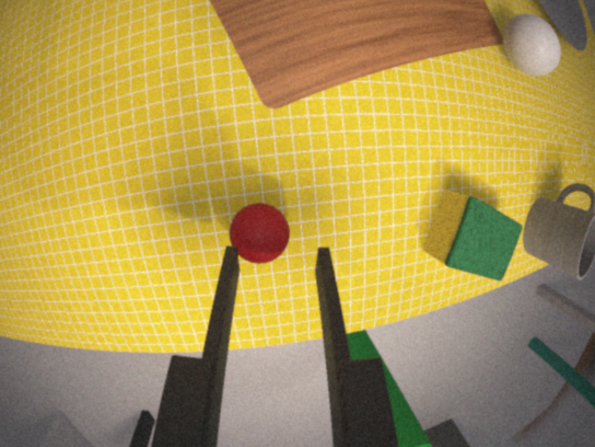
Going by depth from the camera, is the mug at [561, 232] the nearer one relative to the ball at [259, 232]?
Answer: No
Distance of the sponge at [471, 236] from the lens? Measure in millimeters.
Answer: The depth is 178 millimeters.
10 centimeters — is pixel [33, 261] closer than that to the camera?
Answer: No
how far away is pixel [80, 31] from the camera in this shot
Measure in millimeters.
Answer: It's about 125 millimeters away.
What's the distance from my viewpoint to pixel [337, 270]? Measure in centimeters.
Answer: The depth is 21.0 centimeters.
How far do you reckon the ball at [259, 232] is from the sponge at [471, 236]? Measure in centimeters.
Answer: Roughly 16.1 centimeters in a straight line.
